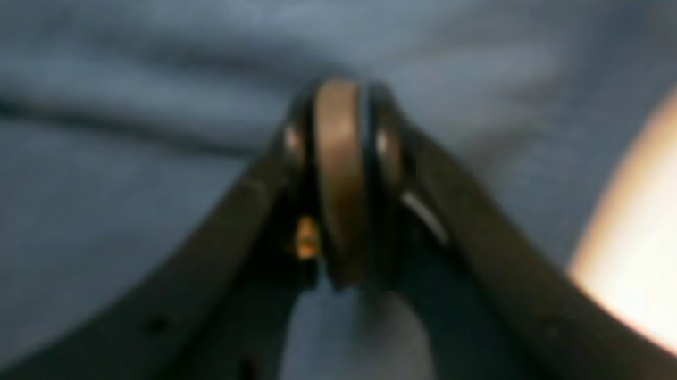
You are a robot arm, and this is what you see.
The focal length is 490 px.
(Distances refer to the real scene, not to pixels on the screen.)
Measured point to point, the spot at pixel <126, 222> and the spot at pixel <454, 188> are 11 cm apart.
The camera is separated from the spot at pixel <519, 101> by 13 cm.
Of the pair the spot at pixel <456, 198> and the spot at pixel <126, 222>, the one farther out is the spot at pixel <126, 222>.
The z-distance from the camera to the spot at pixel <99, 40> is 15 cm.
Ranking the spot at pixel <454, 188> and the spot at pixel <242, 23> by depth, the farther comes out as the spot at pixel <242, 23>.
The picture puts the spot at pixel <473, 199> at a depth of 8 cm.
